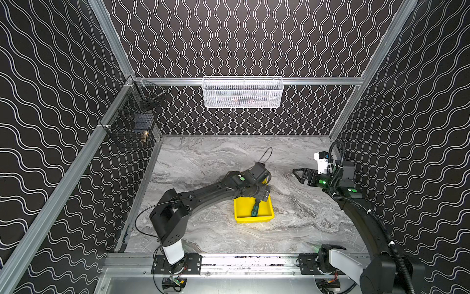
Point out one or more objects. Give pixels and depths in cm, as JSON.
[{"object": "aluminium corner frame post", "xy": [358, 91], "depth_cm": 97.6}, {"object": "brass item in wire basket", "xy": [145, 133], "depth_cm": 82.9}, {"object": "aluminium base rail", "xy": [122, 265], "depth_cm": 77.3}, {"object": "aluminium back crossbar", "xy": [136, 80], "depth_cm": 92.8}, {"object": "aluminium left frame rail", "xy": [54, 196], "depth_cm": 53.0}]
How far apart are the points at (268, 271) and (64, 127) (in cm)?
89.4
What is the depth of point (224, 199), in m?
0.562
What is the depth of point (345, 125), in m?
1.143
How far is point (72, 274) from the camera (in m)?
0.606
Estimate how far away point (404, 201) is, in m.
0.714
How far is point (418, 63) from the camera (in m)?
0.669
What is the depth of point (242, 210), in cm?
91.0
